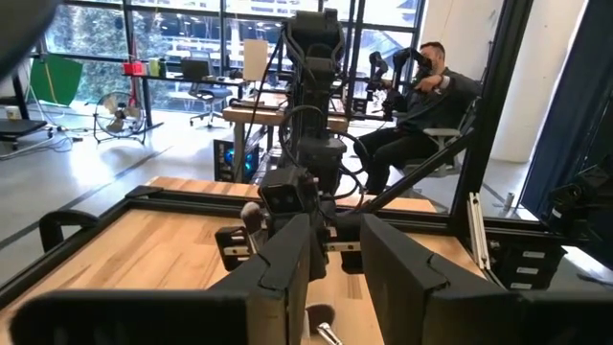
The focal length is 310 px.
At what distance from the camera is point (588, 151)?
2.068m

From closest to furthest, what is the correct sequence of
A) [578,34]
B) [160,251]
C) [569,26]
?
[160,251], [578,34], [569,26]

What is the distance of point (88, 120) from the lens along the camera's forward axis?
4.118m

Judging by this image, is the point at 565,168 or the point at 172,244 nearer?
the point at 172,244

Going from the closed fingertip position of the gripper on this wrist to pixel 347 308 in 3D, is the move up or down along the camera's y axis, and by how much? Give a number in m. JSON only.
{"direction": "down", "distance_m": 0.179}

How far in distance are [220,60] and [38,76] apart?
220.4cm

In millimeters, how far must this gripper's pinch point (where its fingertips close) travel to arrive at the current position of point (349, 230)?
216

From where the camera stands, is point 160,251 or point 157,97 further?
point 157,97

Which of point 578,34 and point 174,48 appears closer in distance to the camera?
point 578,34

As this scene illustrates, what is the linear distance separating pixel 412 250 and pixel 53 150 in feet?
14.352

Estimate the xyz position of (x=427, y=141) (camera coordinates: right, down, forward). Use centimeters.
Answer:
(83.7, -24.0, 217.8)

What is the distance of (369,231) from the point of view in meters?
0.094

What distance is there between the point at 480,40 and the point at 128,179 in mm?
4044

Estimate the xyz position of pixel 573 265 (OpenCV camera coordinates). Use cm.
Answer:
(178.1, 60.8, 206.4)

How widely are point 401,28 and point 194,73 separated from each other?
8.801 ft

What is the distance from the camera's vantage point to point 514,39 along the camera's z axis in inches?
21.02

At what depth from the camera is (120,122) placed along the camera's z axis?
152.60 inches

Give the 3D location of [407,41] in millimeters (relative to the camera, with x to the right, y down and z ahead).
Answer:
(1291, -1746, 4027)

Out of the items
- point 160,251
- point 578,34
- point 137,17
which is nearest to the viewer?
point 160,251

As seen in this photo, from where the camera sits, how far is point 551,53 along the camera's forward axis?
3.152 metres

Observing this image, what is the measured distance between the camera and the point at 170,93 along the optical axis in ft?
13.999

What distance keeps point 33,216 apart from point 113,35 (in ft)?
9.576

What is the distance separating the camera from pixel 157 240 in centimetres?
58.8

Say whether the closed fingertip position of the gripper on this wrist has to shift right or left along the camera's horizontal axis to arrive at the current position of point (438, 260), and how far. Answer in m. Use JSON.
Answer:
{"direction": "right", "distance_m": 0.020}

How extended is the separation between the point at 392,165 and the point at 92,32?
4315 mm

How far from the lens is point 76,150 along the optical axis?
3446 mm

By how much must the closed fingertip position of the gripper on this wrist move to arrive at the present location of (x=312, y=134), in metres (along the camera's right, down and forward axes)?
(-0.004, -0.078, 0.339)
